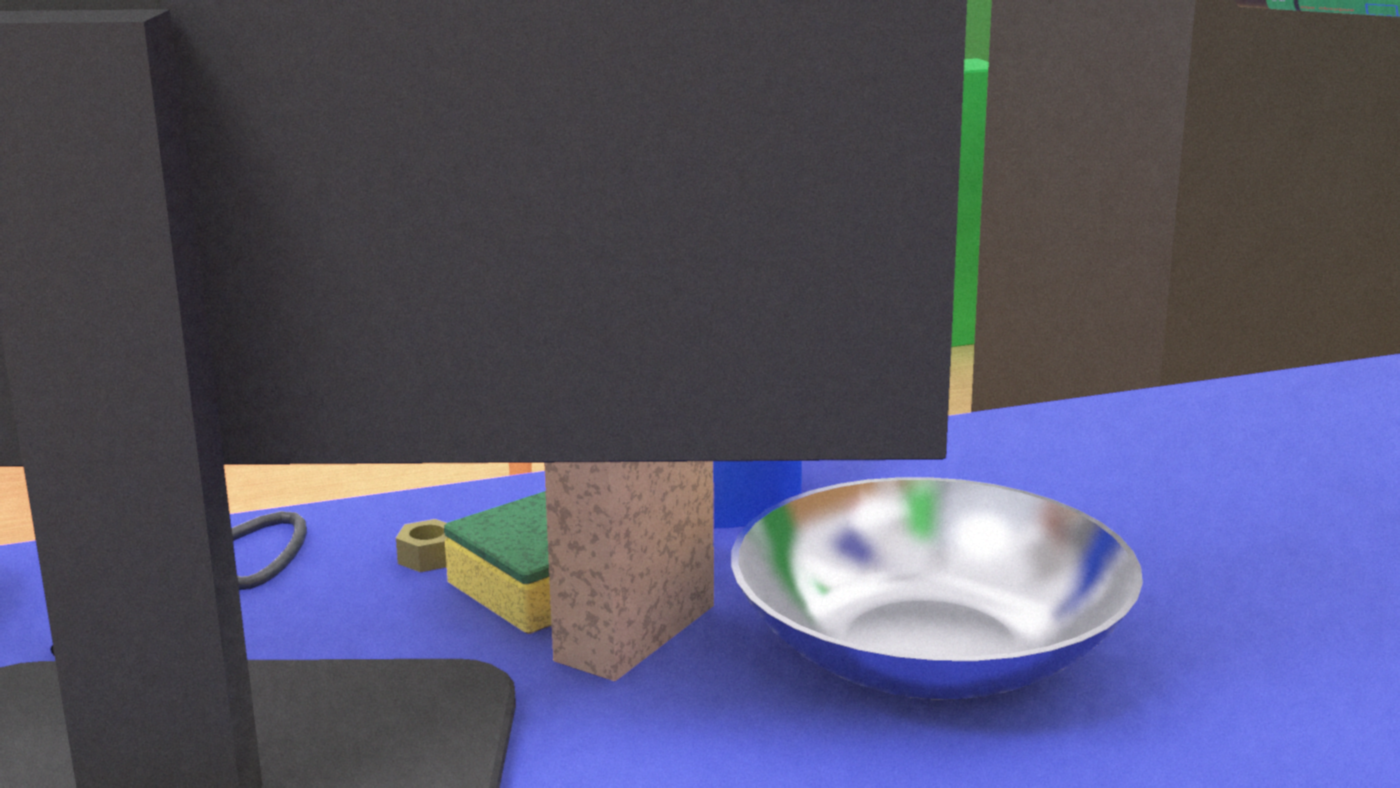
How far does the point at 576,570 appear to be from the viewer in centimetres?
67.2

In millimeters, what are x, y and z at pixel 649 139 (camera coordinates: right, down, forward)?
(-15, -78, 516)

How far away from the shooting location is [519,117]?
51.4cm

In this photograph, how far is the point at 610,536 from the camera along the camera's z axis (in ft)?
2.154

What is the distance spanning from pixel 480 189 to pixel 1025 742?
0.295 m

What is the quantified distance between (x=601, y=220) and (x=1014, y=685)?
0.812 feet

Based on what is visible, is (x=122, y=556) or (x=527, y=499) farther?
(x=527, y=499)

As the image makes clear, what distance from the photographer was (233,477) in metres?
2.639

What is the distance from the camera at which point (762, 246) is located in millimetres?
528

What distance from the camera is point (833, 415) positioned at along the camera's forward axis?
0.548 m

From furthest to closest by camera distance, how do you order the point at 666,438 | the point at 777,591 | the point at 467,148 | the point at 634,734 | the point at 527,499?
the point at 527,499, the point at 777,591, the point at 634,734, the point at 666,438, the point at 467,148

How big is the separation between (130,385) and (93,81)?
93mm

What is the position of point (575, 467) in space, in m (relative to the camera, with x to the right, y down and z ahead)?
(-0.048, 0.029, 0.655)

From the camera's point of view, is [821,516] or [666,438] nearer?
[666,438]

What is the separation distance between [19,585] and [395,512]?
0.175m

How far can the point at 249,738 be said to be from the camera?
58.1 cm

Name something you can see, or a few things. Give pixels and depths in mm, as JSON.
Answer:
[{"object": "nut", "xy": [422, 546], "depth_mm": 769}, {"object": "bowl", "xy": [935, 583], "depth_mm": 744}]

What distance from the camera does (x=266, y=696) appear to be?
0.653 m
